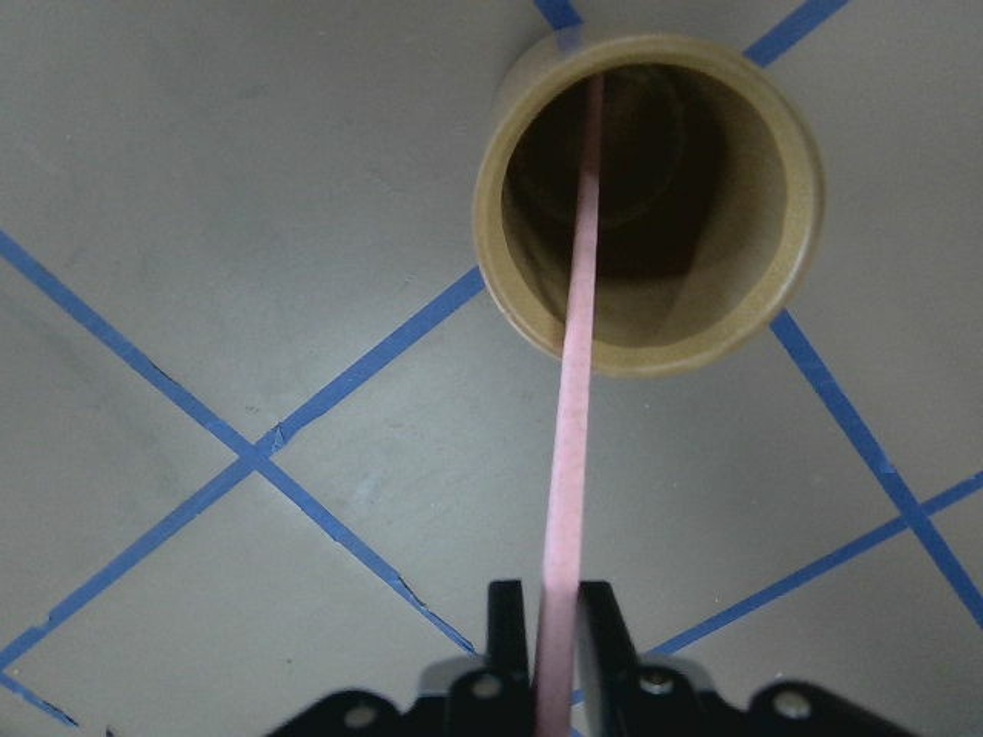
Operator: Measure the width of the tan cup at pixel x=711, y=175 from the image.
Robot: Around 8.0 cm.
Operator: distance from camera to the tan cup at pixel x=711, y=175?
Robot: Around 23.9 cm.
